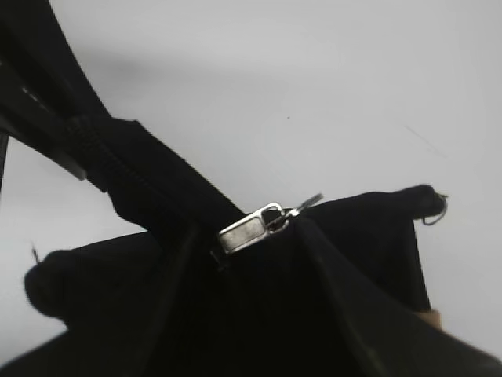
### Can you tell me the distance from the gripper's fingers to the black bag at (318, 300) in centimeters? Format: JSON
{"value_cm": 3.6}

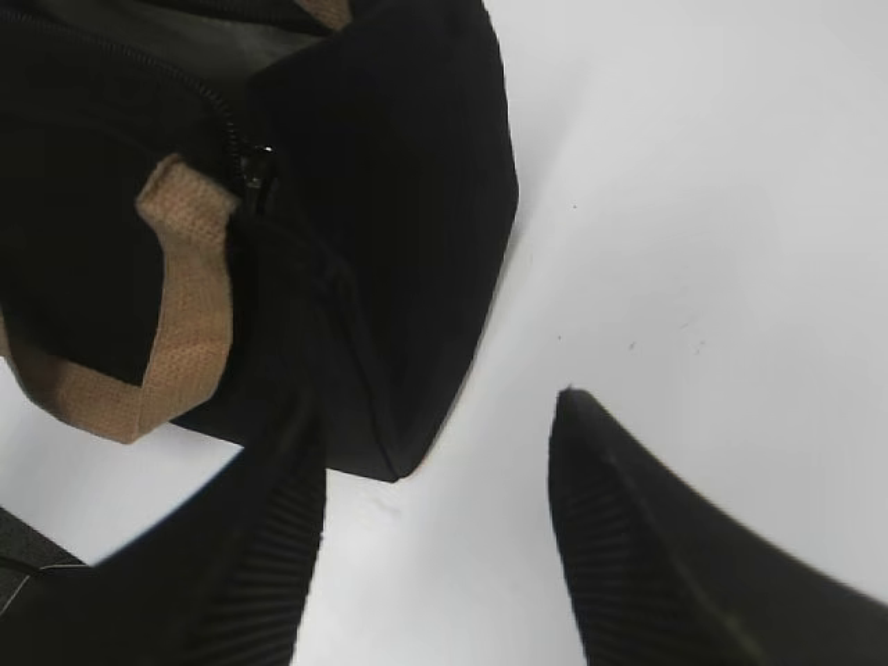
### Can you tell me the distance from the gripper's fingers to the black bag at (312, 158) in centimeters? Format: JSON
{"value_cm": 9.2}

